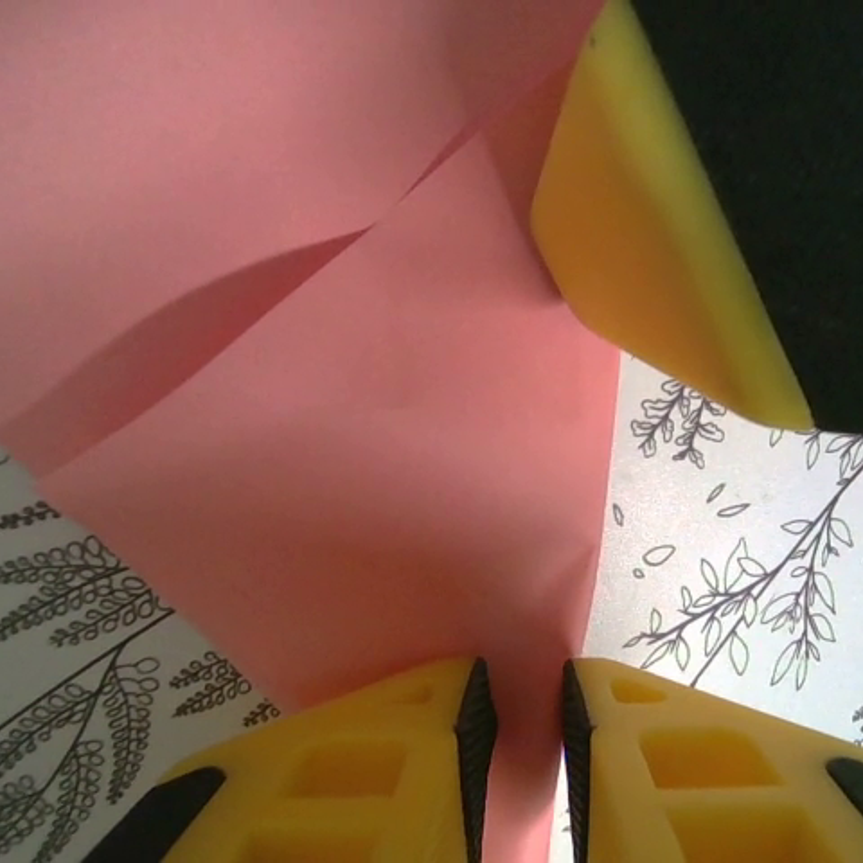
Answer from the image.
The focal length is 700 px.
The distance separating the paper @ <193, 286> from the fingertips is six centimetres.
